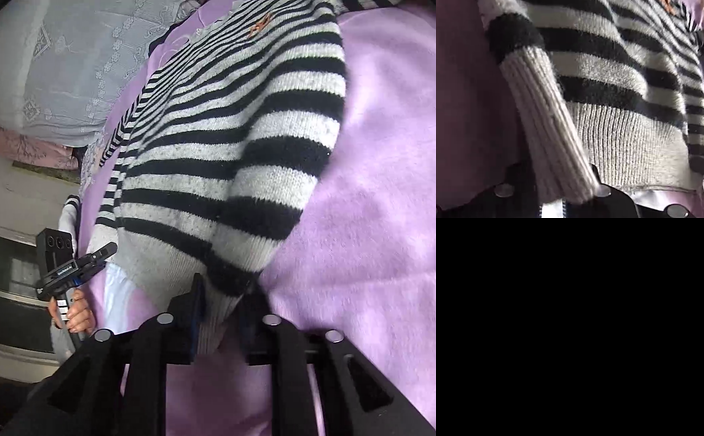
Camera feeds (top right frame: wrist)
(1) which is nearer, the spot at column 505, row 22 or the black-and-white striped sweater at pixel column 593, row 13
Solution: spot at column 505, row 22
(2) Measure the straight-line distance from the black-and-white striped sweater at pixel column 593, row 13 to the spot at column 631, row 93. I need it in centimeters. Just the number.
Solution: 6
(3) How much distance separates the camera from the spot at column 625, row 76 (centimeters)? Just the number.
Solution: 16
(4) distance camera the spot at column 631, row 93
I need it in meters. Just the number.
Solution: 0.16
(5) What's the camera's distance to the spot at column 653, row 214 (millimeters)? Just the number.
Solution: 78
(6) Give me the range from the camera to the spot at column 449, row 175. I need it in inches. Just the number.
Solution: 3
